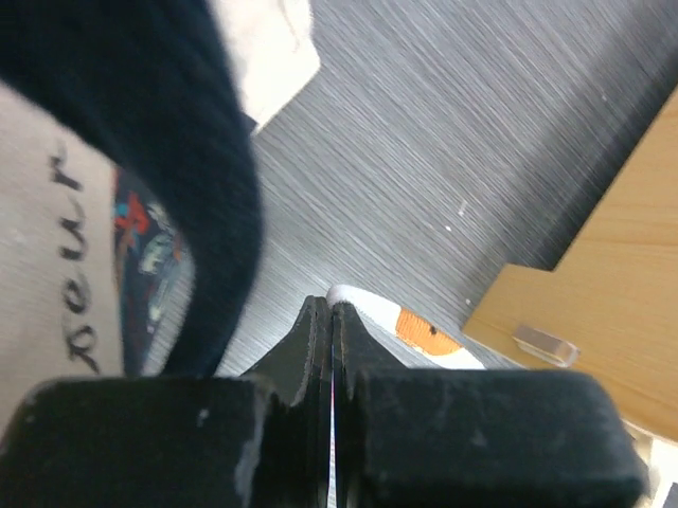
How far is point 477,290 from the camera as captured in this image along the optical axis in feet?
0.981

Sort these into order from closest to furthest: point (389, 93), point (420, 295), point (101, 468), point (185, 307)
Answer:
point (101, 468), point (185, 307), point (389, 93), point (420, 295)

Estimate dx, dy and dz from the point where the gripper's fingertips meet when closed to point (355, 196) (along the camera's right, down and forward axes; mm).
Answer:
(13, -57, 118)

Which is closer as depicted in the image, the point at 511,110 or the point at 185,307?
the point at 185,307

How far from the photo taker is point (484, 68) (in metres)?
0.281

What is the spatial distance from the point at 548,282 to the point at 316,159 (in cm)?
16.3

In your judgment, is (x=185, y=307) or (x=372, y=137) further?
(x=372, y=137)

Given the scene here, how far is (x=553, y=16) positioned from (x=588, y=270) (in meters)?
0.185

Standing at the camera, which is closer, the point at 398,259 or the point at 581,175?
the point at 398,259

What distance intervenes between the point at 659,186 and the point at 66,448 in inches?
11.46

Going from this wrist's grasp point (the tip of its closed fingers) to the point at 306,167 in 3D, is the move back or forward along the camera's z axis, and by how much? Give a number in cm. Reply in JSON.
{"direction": "forward", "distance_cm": 10.8}

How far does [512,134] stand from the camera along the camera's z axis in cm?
29.2

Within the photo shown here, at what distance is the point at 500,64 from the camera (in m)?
0.284

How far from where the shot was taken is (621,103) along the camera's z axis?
314mm

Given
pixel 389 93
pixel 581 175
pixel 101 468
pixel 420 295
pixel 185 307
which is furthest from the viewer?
pixel 581 175

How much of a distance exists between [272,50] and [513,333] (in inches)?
7.87

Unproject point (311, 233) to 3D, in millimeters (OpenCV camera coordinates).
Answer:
(-18, -14, 263)

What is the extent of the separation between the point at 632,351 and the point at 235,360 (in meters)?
0.212

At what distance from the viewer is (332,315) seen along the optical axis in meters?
0.123

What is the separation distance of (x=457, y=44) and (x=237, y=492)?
0.303m

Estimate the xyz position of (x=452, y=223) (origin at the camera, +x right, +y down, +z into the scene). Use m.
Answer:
(0.078, -0.022, 0.288)

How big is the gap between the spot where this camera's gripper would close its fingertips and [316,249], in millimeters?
118

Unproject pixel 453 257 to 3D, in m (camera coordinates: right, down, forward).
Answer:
(0.080, 0.001, 0.291)

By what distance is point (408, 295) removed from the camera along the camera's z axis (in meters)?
0.285

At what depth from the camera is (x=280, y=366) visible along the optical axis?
8.4 centimetres

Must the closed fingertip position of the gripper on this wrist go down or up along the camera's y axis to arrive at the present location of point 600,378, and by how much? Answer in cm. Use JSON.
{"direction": "down", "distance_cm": 3.9}

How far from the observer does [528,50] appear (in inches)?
11.34
